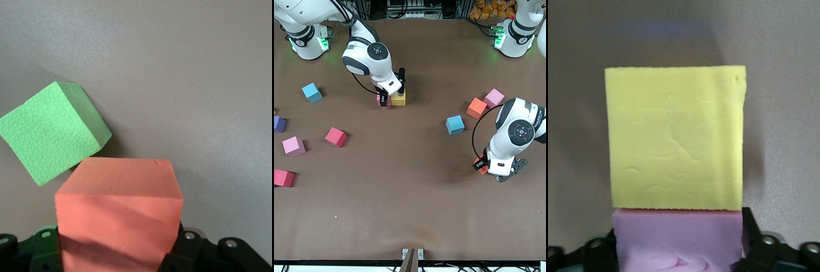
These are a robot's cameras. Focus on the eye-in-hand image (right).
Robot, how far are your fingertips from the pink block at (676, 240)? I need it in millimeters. 57 mm
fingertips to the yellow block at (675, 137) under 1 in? No
